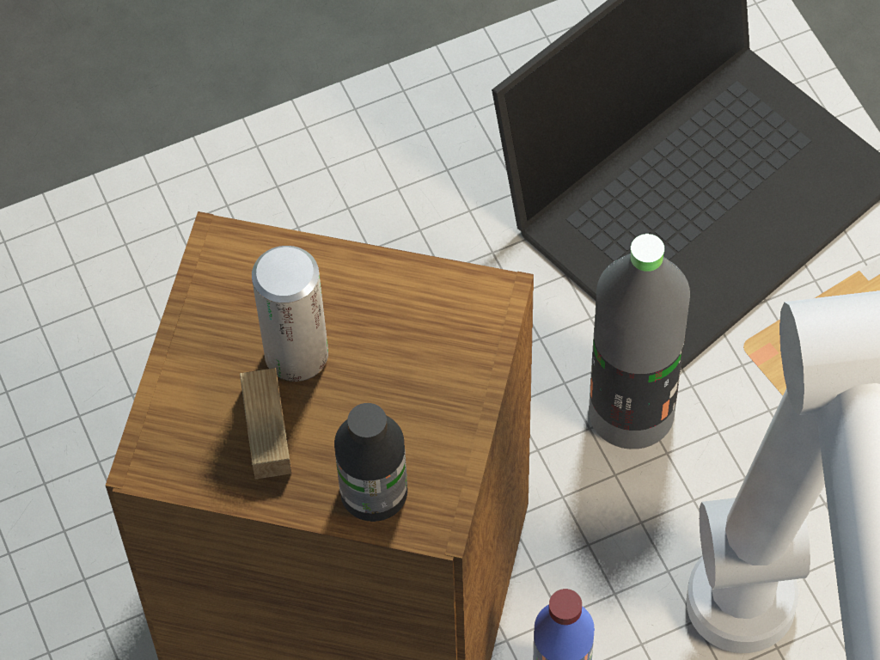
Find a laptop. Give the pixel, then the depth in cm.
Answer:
(677,155), 265.1 cm

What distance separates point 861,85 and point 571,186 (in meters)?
1.302

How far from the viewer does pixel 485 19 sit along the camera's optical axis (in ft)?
12.740

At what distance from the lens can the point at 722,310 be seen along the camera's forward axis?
255.2 centimetres

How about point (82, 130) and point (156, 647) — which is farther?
point (82, 130)

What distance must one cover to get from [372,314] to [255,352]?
103 millimetres

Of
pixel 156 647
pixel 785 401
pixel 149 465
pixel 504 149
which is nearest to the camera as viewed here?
pixel 785 401

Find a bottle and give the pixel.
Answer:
(564, 629)

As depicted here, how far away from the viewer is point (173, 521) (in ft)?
6.587

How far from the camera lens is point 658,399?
7.892 ft

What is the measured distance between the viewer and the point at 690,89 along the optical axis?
8.809ft

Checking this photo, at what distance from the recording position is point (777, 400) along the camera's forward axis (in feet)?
8.238

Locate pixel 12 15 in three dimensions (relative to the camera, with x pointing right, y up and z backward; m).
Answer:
(-0.681, 0.502, -3.907)

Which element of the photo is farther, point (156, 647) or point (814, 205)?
point (814, 205)

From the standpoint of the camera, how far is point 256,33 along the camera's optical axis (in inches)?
152.70

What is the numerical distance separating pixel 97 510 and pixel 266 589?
1.407ft

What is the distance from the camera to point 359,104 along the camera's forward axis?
2.710m

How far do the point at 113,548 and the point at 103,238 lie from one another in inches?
14.51

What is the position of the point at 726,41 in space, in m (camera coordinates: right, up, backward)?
(0.313, 0.315, -2.683)
